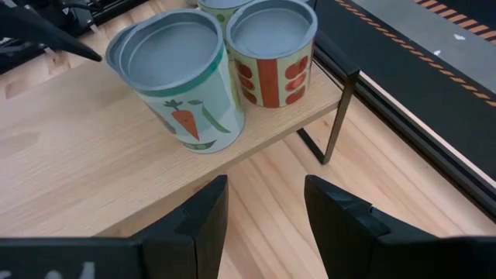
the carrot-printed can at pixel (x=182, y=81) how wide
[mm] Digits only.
57
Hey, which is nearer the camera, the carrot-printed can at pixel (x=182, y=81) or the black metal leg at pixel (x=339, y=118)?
carrot-printed can
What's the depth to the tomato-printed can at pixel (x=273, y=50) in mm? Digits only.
179
